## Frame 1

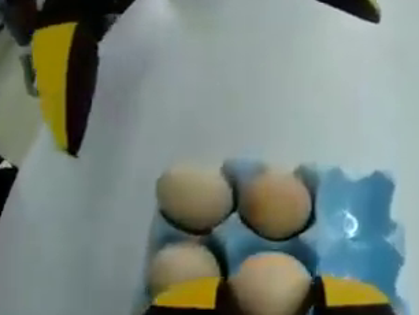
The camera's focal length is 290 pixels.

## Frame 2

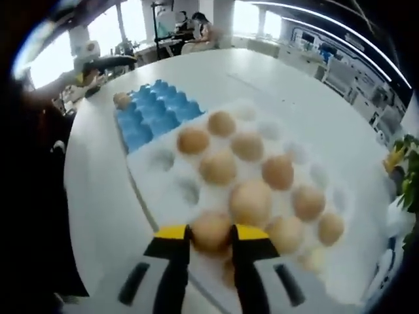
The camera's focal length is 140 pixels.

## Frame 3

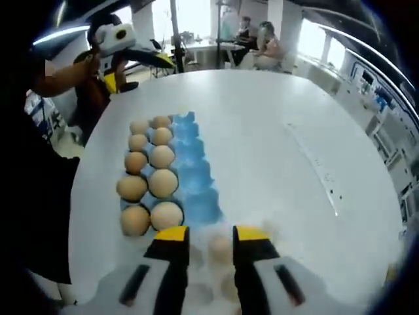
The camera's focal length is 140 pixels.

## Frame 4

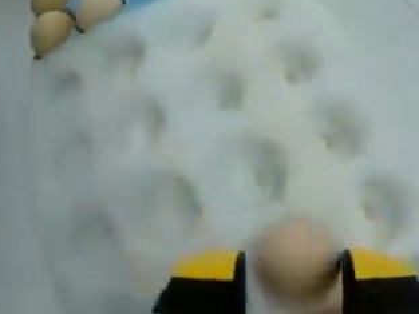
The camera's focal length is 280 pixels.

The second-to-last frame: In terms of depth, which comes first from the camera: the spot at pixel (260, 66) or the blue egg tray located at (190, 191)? the blue egg tray located at (190, 191)
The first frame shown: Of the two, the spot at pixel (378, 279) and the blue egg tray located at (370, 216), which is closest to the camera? the spot at pixel (378, 279)
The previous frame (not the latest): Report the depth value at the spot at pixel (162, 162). 0.189 m
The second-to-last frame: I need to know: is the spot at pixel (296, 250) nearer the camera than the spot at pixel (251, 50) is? yes
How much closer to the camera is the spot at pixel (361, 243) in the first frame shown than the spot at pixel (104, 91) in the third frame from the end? 0.268 m
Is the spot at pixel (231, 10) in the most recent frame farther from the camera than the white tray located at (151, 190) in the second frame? yes
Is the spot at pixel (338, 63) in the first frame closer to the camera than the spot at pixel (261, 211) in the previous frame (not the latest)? no
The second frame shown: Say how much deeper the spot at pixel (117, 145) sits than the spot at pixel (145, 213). 0.066 m
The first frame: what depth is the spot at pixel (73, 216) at 0.220 m
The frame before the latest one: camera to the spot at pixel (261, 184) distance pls 0.215 m
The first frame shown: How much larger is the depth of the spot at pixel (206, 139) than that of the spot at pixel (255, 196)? 0.082 m
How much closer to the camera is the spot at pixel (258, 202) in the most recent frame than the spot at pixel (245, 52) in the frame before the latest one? 1.411 m
